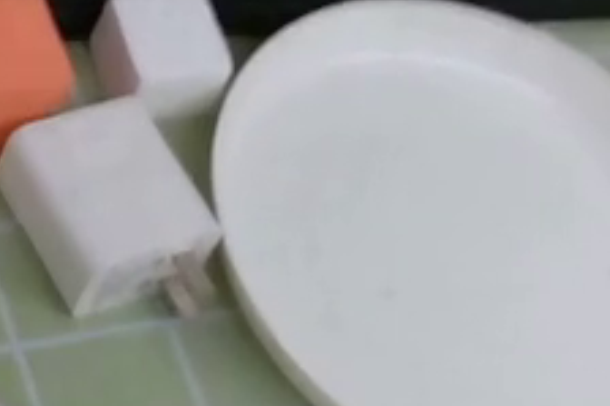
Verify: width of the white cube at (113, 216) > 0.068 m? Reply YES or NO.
NO
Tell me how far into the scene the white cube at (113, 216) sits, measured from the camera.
Around 0.459 m
